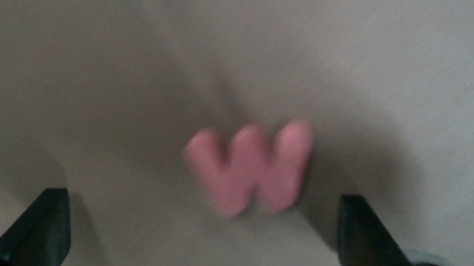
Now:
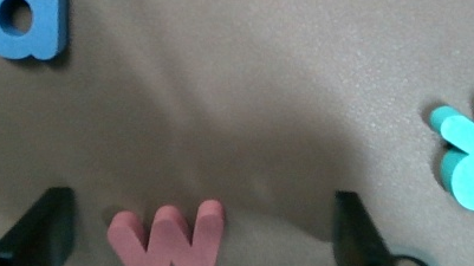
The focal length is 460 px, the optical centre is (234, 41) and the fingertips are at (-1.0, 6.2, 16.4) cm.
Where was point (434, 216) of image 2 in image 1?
out of view
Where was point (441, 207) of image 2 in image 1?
out of view
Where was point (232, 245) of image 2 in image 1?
[314, 178]
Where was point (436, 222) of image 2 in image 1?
out of view
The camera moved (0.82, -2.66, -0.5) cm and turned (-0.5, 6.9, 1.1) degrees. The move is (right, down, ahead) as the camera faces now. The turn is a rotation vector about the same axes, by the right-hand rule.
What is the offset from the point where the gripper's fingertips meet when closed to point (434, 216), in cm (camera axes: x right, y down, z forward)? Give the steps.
Same point in image 1: out of view, so can't triangulate
Depth by eye ≈ 14.8 cm
Right of the camera = (x - centre x) * depth / focal length = (434 - 234) * 14.8 / 460 = 6.4 cm
Down from the camera = (y - centre y) * depth / focal length = (216 - 41) * 14.8 / 460 = 5.6 cm
From the fingertips = (right, down, depth) - fingertips = (6.4, 5.6, 14.8) - (-1.0, 6.2, 16.4) = (7.4, -0.6, -1.6) cm
Between the fingers? no
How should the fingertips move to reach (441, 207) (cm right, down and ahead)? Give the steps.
Same point in image 1: out of view, so can't triangulate
Depth by eye ≈ 14.8 cm
Right of the camera = (x - centre x) * depth / focal length = (441 - 234) * 14.8 / 460 = 6.7 cm
Down from the camera = (y - centre y) * depth / focal length = (207 - 41) * 14.8 / 460 = 5.3 cm
From the fingertips = (right, down, depth) - fingertips = (6.7, 5.3, 14.8) - (-1.0, 6.2, 16.4) = (7.7, -0.9, -1.6) cm
Between the fingers? no
